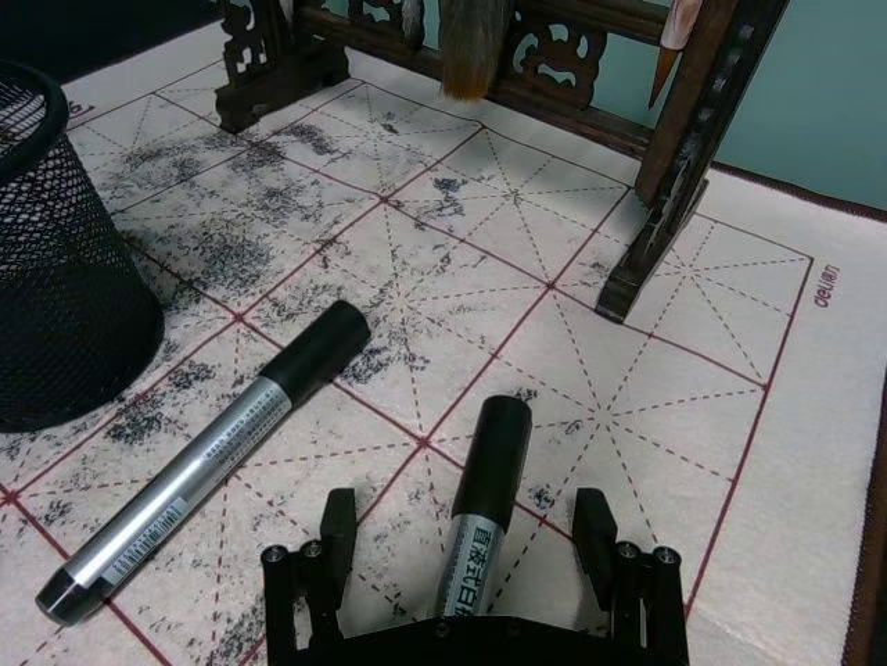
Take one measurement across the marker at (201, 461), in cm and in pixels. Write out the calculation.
Actual size ≈ 1.7 cm
Edge pixels: (187, 447), (221, 482)
Size in the image = √((221 − 187)² + (482 − 447)²) = 49 px
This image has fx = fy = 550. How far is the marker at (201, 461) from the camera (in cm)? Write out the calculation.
Depth = focal length × actual size ÷ size in the image = 550 × 1.7 ÷ 49 = 19.1 cm
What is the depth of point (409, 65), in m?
0.279
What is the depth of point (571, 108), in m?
0.244
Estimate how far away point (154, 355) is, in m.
0.220
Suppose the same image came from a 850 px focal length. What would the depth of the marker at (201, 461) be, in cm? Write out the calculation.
Depth = focal length × actual size ÷ size in the image = 850 × 1.7 ÷ 49 = 29.5 cm
